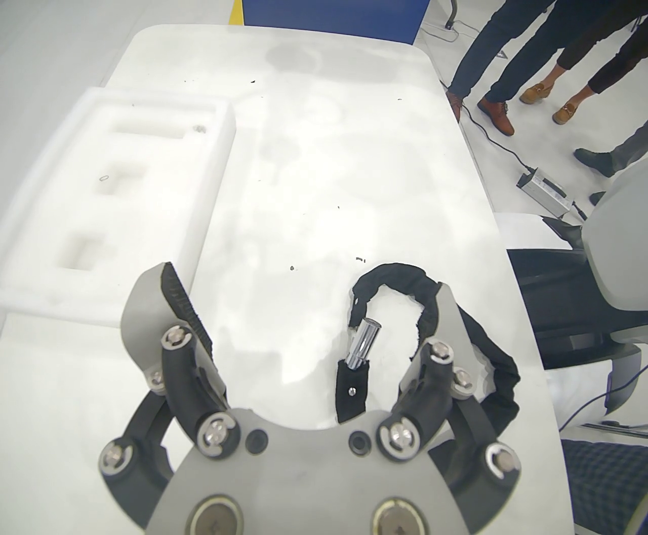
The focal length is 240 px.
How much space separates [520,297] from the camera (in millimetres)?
298

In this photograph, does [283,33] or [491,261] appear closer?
[491,261]

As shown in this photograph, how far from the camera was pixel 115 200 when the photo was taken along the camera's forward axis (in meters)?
0.255

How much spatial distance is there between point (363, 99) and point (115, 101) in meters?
0.377

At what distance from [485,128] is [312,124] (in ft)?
5.213

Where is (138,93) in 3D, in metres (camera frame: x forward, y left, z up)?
(0.309, 0.234, 0.242)

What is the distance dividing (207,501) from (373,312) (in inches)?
9.48

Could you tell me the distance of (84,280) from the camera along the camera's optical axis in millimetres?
217

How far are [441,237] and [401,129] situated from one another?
203 mm

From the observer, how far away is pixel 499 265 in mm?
313

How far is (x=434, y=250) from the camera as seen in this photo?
311mm

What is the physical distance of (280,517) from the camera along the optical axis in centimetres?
4.7

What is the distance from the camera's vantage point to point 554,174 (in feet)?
4.322

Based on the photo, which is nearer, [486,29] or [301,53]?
[301,53]

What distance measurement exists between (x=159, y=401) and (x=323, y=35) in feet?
2.184

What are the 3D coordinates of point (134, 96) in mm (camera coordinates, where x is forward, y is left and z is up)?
(308, 238, 238)

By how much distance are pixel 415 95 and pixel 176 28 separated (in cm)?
48.6

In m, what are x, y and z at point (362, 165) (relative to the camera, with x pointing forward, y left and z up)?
(0.353, -0.077, 0.156)

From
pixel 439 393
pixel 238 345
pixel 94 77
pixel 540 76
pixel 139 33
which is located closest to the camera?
pixel 439 393

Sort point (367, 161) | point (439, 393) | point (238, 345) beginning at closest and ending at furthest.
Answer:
1. point (439, 393)
2. point (238, 345)
3. point (367, 161)

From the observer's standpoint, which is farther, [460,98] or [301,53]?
[460,98]

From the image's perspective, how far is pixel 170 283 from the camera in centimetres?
10.1

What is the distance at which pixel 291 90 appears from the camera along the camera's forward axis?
1.306ft
